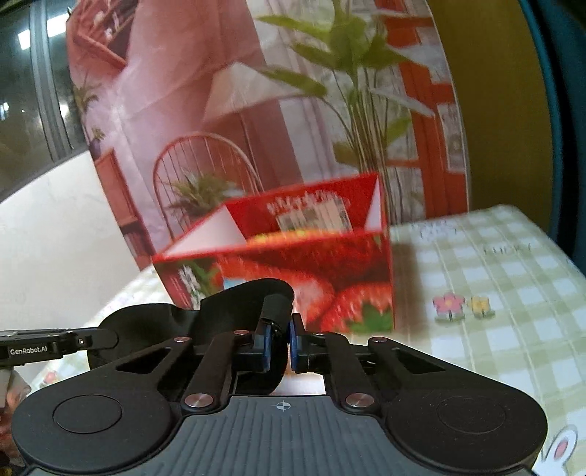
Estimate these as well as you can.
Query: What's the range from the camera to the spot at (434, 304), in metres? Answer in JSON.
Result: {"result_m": 0.297}
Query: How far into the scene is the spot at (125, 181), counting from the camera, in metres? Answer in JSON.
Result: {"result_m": 0.914}
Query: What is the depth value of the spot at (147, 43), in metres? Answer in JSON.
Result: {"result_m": 0.581}
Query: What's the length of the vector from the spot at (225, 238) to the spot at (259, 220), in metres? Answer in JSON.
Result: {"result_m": 0.075}
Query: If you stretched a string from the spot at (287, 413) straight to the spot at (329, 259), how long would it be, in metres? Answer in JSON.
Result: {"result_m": 0.217}
